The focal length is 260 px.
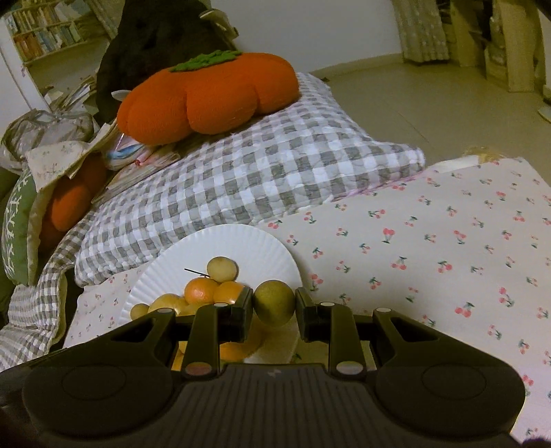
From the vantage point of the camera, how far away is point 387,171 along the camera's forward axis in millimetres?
276

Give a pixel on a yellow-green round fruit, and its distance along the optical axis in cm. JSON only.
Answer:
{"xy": [274, 307], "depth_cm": 13.0}

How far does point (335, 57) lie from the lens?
165.4cm

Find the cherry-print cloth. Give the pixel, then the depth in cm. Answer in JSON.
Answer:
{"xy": [430, 241], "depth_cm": 21.1}

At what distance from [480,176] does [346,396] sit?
1.017ft

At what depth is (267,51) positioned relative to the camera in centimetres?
165.4

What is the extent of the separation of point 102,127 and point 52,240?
38.0 centimetres

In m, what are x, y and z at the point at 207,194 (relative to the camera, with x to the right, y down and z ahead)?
(-0.084, -0.051, 0.319)

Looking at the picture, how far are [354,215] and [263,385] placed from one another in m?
0.24

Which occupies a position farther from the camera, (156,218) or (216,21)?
(216,21)

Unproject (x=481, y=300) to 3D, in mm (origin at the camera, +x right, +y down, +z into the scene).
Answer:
(172, 54, 154)

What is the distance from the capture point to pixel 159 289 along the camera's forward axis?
266mm

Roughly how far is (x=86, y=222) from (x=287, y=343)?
576 millimetres

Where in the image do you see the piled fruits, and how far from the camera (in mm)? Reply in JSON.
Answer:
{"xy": [203, 293], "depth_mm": 224}

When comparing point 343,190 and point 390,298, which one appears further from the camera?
point 343,190

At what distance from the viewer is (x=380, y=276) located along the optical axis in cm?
21.4

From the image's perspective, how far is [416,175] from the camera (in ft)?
0.88

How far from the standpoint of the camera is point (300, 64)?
1730 mm

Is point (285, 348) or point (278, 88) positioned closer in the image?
point (285, 348)

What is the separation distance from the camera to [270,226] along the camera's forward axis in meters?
0.30
